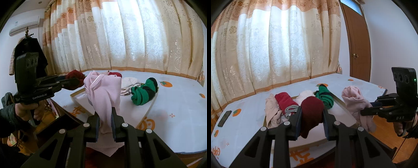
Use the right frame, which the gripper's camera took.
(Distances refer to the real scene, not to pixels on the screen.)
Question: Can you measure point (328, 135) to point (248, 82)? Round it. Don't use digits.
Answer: sixty-four centimetres

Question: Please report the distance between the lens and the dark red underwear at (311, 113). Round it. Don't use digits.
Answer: ten centimetres

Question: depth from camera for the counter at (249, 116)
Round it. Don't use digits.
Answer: twenty-eight centimetres

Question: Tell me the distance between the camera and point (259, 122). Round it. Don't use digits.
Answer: twenty-five centimetres

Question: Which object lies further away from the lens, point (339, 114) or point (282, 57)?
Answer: point (282, 57)

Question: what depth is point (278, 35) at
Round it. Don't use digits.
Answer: forty-five centimetres

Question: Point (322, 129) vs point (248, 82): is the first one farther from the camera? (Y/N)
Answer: N

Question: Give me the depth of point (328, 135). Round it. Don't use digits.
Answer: seven centimetres

